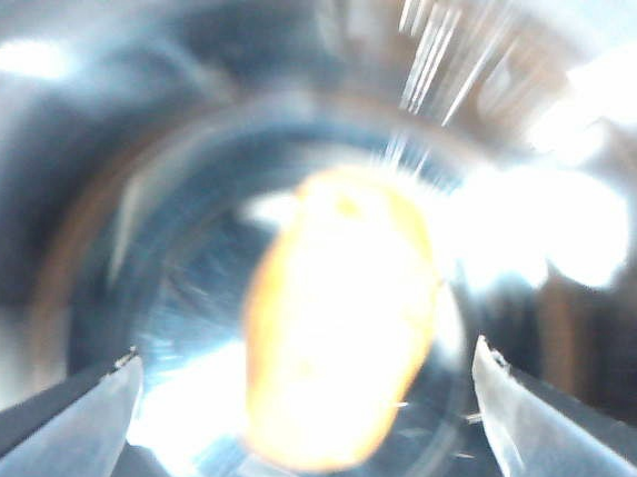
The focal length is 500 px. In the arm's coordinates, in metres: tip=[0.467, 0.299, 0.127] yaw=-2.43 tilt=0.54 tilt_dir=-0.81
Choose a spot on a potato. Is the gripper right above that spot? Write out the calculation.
Potato: pixel (336, 323)
Going straight down, the gripper lands at: (316, 361)
Error right in the picture ≈ 0.006 m
Error up in the picture ≈ 0.011 m
Picture right, in the arm's axes = (cos(yaw), sin(yaw)) = (cos(-2.43), sin(-2.43)) = (-0.757, -0.653)
Picture up, in the arm's axes = (-sin(yaw), cos(yaw)) = (0.653, -0.757)
Move = error right · picture right + error up · picture up = 0.006 · (-0.757, -0.653) + 0.011 · (0.653, -0.757) = (0.003, -0.012) m
Goal = tip + move = (0.467, 0.299) + (0.003, -0.012) = (0.470, 0.287) m
Length of the move = √(0.003² + (-0.012)²) = 0.012 m
Lined up (within 0.02 m)? 0.012 < 0.02, so yes
